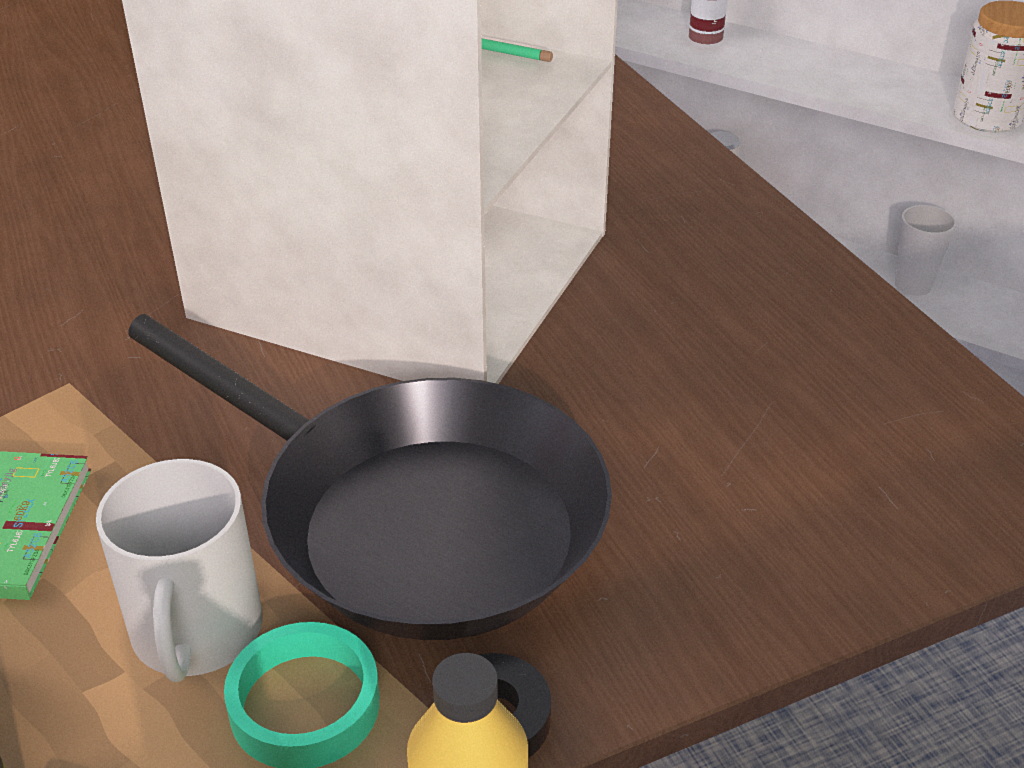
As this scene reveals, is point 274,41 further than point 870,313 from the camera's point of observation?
No

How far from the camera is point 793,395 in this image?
1032 mm

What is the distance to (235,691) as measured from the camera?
781 millimetres

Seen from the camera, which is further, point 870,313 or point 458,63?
point 870,313

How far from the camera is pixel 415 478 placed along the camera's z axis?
0.953 meters

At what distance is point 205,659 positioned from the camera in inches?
32.01

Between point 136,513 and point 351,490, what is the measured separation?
0.172 meters

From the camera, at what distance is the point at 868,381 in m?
1.046

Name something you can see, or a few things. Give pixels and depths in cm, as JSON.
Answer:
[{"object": "pan", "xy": [420, 496], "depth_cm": 93.8}]

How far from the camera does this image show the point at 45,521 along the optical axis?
905mm

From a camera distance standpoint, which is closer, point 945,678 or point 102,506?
point 102,506

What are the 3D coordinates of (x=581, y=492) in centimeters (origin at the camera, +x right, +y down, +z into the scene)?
(4.9, 7.7, 91.7)

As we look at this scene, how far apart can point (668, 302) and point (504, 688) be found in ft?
1.458

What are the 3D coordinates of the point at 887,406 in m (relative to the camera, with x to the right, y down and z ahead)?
(0.298, 0.018, 1.022)

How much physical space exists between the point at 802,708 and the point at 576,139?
88.2cm

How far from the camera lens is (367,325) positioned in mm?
1025

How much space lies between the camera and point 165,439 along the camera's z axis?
992 millimetres

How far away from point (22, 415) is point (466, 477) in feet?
1.178
